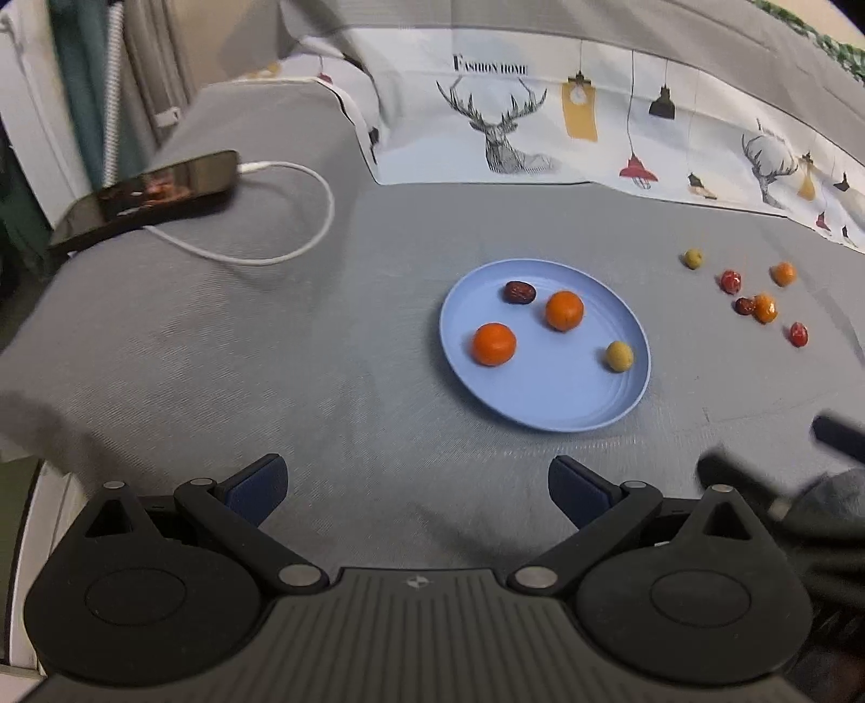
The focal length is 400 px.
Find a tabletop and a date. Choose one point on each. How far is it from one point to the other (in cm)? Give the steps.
Tabletop: pixel (325, 379), depth ≈ 28.5 cm
Date: pixel (520, 292), depth ≈ 38.9 cm
Offset in the image plane ≈ 18.7 cm
Depth offset = 38.9 − 28.5 = 10.4 cm
Total distance = √(offset in the image plane² + depth offset²) = √(18.7² + 10.4²) = 21.4 cm
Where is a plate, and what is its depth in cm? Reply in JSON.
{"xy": [546, 411], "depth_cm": 32.4}
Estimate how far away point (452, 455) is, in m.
0.304
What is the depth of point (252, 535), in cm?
7.1
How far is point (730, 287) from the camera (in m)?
0.414
